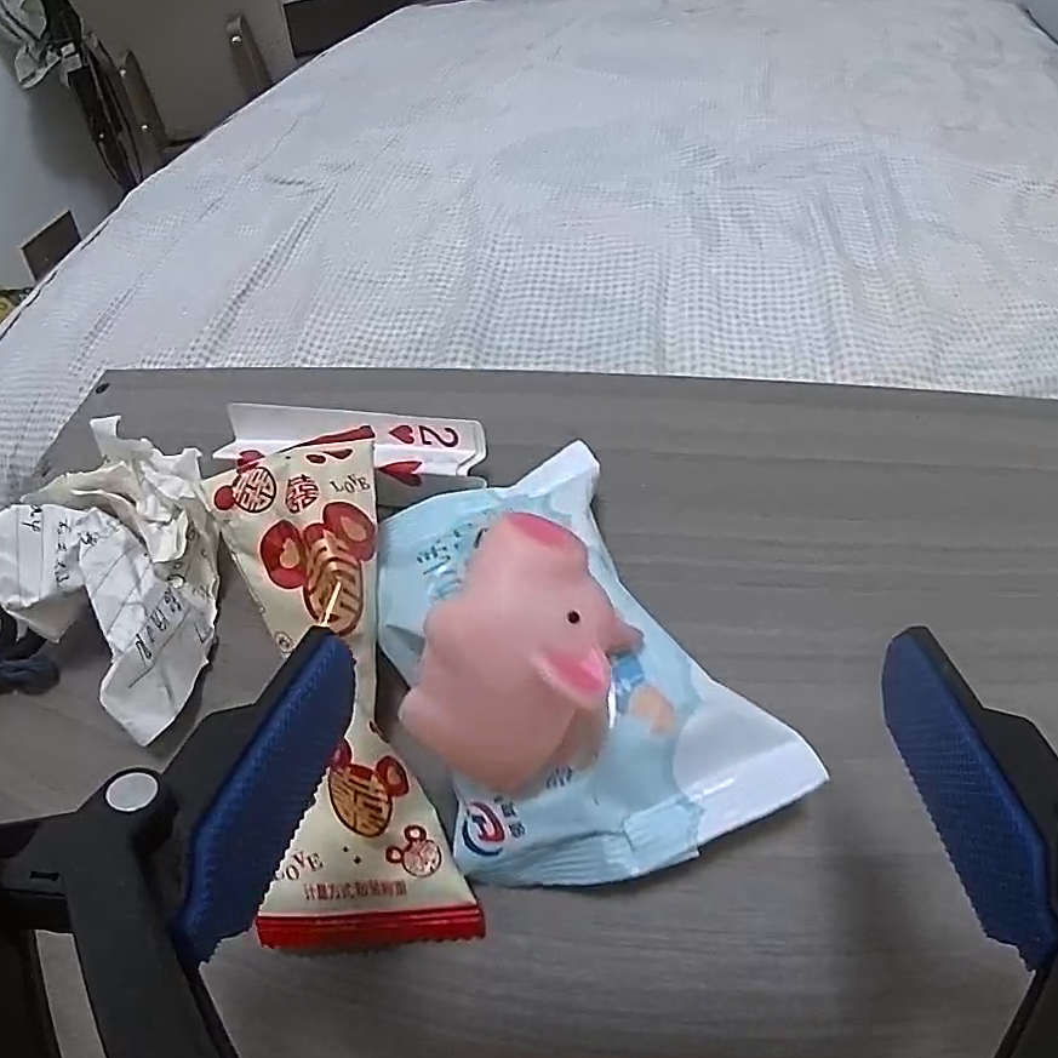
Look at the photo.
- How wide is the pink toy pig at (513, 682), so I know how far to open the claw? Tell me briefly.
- 3.2 centimetres, roughly.
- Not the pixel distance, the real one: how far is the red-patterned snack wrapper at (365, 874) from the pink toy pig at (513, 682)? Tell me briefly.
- They're about 6.1 centimetres apart.
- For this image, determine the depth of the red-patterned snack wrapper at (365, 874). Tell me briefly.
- That's 12.7 centimetres.
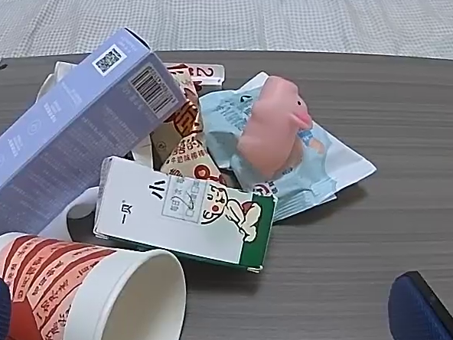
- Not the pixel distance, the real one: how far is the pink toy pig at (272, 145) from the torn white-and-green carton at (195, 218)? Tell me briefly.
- They're about 5.5 centimetres apart.
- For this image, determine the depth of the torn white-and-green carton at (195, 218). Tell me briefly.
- That's 21.6 centimetres.
